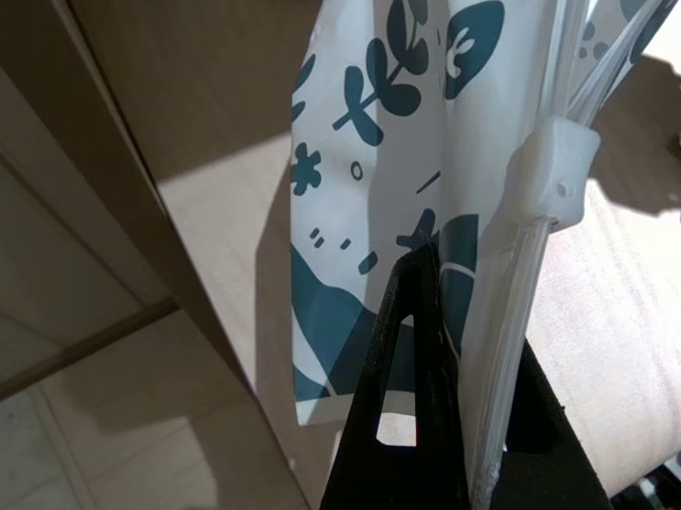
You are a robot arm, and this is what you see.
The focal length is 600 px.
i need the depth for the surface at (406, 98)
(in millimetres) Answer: 128mm
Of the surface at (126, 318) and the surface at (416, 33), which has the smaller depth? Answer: The surface at (416, 33)
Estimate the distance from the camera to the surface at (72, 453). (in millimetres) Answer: 1033mm
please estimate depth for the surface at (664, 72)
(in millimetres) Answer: 301mm
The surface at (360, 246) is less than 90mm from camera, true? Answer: No
